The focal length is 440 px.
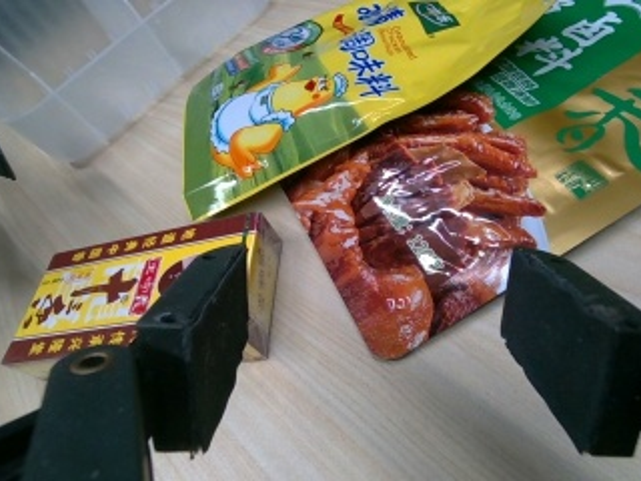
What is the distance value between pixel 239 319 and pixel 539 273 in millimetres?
62

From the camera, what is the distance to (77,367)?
0.065 m

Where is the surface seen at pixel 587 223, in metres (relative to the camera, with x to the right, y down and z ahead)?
(0.095, -0.006, 0.151)

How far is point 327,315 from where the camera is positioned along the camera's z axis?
174 millimetres

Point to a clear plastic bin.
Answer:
(71, 61)

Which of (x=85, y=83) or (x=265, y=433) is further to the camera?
(x=85, y=83)

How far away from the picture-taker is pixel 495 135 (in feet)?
0.598

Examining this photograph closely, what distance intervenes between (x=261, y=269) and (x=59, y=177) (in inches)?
8.99

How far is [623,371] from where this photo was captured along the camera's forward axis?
65 millimetres

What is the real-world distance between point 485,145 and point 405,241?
0.180ft

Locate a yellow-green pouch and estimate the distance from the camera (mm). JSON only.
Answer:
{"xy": [331, 85], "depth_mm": 221}

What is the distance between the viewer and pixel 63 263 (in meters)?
0.220

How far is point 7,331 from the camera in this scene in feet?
0.805

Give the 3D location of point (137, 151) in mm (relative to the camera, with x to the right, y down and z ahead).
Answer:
(-126, -62, 304)

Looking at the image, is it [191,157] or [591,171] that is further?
[191,157]

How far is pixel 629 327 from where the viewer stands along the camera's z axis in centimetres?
6.4

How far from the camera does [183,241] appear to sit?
0.197 metres

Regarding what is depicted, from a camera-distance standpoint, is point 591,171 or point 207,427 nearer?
point 207,427

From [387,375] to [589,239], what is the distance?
0.284ft
